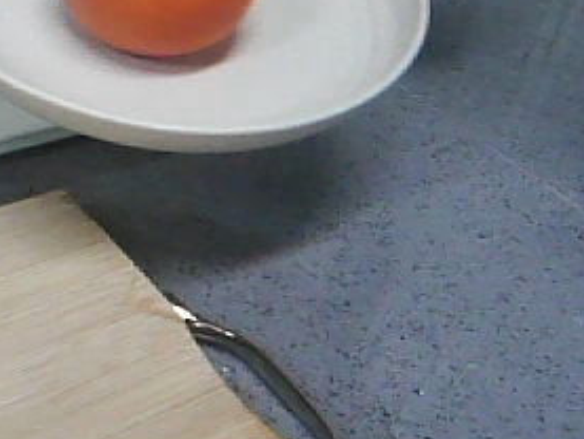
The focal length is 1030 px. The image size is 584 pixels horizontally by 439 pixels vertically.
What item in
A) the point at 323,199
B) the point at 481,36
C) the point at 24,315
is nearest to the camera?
the point at 24,315

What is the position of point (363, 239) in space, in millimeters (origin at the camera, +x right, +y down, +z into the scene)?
(30, 8, 427)

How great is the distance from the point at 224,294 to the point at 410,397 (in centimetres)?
8.0

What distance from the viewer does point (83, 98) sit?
0.357 meters

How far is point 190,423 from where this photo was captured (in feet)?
1.031

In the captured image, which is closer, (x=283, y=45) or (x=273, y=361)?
(x=273, y=361)

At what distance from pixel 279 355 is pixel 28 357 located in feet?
0.291

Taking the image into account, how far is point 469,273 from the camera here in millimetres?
420

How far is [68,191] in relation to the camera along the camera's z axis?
16.42 inches

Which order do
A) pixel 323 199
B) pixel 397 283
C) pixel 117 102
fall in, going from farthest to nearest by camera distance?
pixel 323 199
pixel 397 283
pixel 117 102

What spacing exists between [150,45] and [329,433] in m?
0.150

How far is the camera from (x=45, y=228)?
14.68 inches

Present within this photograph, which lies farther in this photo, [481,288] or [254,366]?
[481,288]

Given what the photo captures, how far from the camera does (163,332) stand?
0.343 m

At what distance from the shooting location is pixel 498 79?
554mm

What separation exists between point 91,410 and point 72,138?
0.166m

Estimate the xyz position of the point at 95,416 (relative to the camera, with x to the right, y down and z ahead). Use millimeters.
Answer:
(-59, 60, 310)

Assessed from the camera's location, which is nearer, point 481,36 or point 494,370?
point 494,370

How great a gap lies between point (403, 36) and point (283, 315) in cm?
11.3

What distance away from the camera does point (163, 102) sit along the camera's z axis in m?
0.368

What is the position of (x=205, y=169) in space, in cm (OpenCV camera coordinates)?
(-3.7, -2.1, 44.6)

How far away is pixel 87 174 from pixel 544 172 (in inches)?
8.40

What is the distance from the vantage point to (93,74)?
0.372 meters
